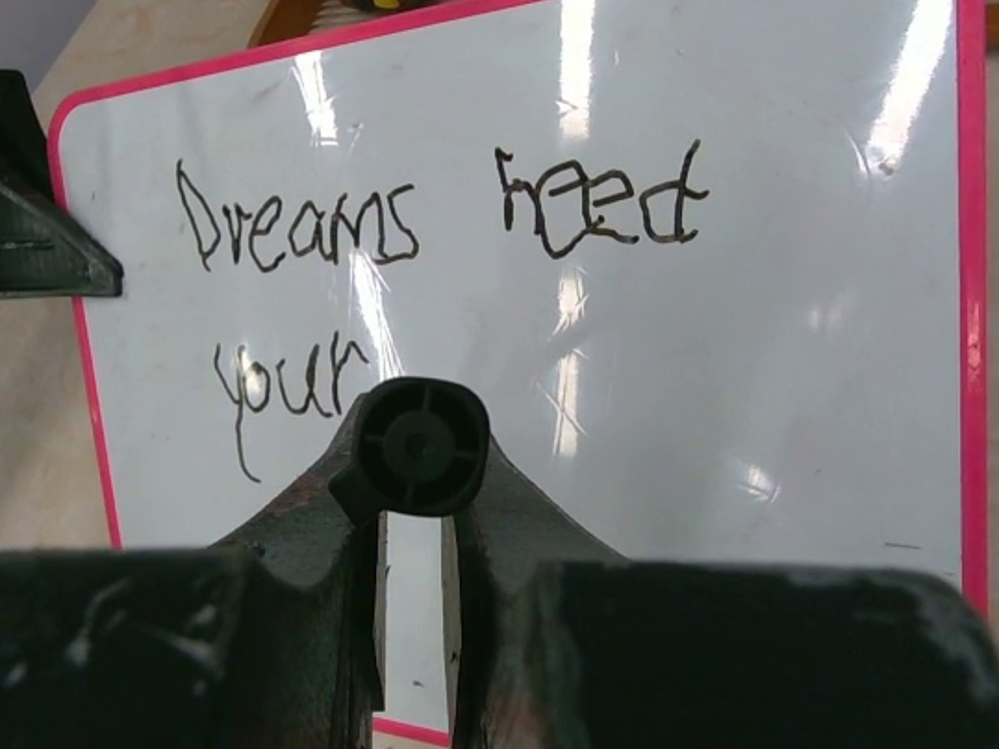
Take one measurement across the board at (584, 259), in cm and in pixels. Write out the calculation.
Real size ≈ 31.2 cm
Opposite edges: (123, 262), (983, 257)
Apparent size = √((983 - 123)² + (262 - 257)²) = 860 px
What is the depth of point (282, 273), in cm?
28.6
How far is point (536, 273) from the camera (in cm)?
24.2
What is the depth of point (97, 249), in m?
0.32
